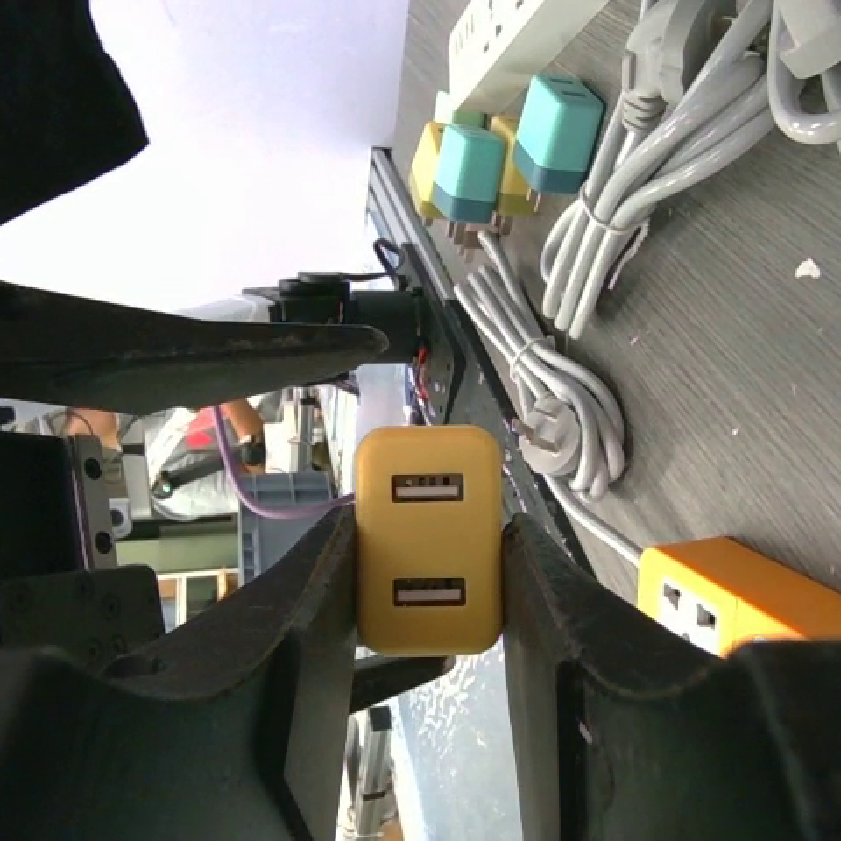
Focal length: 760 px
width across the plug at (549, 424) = 3 cm
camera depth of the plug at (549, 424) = 35 cm
